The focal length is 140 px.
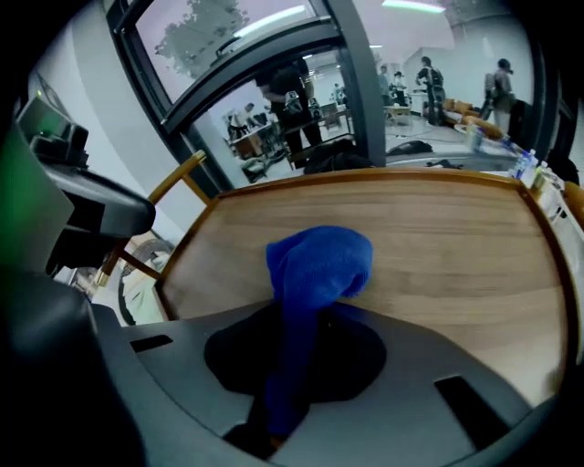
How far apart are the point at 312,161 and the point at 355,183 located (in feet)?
2.34

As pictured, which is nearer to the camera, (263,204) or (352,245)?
(352,245)

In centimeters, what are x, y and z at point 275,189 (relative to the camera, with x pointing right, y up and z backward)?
(-4.3, 8.3, -25.3)

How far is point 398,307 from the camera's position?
8.1 centimetres

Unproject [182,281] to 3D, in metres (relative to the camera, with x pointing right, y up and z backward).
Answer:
(-0.212, -0.090, -0.204)

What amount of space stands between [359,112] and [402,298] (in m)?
0.60

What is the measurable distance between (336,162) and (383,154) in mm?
198

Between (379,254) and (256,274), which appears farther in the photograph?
(256,274)

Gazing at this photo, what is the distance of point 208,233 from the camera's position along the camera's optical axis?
0.879 feet

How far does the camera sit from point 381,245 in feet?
0.38

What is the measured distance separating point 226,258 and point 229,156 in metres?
1.07

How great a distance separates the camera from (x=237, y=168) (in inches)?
40.71

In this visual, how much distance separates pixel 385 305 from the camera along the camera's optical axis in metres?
0.09

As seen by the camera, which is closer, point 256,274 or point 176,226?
point 256,274

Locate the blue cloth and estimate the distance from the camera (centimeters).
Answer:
(320, 264), 8.8 centimeters

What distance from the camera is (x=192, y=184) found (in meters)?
0.30

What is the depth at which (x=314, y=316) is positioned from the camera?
0.08 m

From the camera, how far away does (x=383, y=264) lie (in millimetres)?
106
